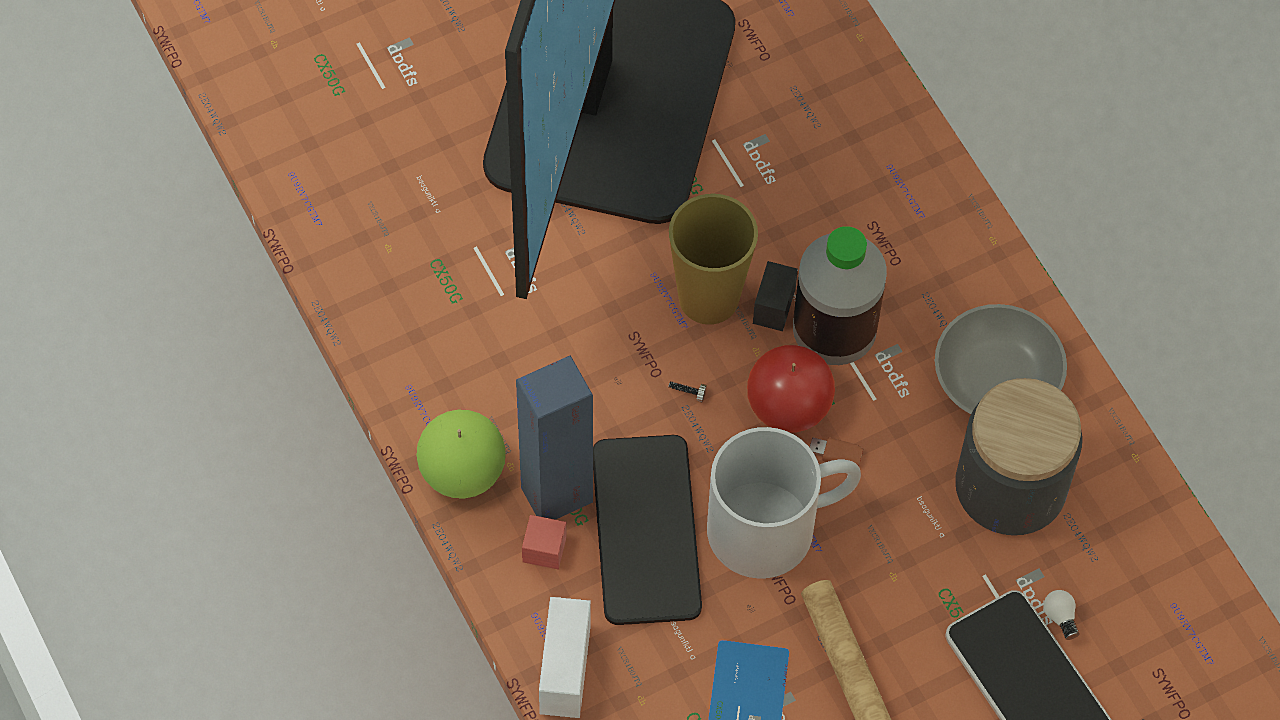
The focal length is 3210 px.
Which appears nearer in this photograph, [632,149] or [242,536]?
[632,149]

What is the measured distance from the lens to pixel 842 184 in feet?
8.561

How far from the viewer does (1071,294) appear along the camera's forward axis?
3.275 meters

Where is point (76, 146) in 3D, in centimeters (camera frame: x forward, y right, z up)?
(333.8, -58.5, 22.2)

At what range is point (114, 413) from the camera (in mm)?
3200

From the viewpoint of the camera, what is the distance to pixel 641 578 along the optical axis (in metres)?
2.442

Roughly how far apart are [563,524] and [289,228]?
13.88 inches

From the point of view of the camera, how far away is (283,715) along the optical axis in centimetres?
305.8

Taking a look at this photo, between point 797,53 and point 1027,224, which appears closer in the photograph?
point 797,53

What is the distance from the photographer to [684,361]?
253.5cm

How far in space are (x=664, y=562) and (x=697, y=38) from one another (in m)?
0.471

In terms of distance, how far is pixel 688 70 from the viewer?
264.5 cm

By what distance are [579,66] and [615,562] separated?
0.378 m

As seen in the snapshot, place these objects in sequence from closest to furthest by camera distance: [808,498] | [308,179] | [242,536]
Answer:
1. [808,498]
2. [308,179]
3. [242,536]

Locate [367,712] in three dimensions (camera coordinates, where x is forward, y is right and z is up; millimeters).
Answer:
(3061, -259, -336)

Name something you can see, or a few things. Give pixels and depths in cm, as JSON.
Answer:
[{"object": "bulb", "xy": [1062, 612], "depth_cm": 242.0}, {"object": "block", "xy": [544, 542], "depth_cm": 243.2}]

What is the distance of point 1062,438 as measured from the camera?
2385 millimetres

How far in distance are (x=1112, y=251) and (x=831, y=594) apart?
984mm
